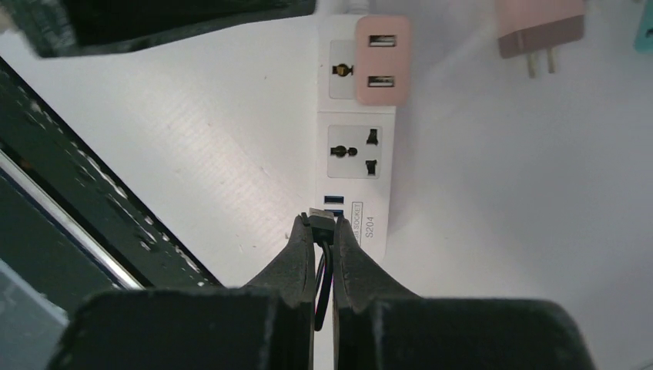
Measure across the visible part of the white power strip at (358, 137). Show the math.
Physical size ≈ 4.8 cm
Edges: (317, 137), (394, 138)
Size in the image = √((394 - 317)² + (138 - 137)²) = 77 px
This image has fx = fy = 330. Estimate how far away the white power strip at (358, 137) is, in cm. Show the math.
Depth = focal length · physical size / size in the image = 330 · 4.8 / 77 = 20.6 cm
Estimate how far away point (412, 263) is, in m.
0.261
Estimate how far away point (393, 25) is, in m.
0.149
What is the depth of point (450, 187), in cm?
24.5
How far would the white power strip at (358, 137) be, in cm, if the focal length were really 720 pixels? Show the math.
Depth = focal length · physical size / size in the image = 720 · 4.8 / 77 = 44.9 cm
